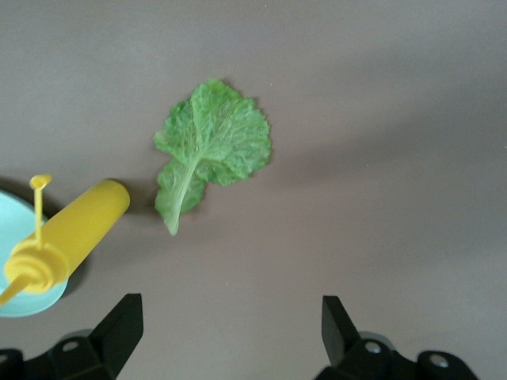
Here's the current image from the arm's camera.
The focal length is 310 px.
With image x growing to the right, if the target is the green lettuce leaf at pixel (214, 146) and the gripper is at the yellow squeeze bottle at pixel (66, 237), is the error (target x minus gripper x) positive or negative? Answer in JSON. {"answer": "positive"}
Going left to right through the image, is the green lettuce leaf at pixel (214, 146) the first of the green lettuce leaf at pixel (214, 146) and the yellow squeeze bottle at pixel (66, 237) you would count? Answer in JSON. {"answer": "no"}
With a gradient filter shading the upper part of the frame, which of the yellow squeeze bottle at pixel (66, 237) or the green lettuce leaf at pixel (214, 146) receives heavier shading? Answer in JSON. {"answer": "the green lettuce leaf"}
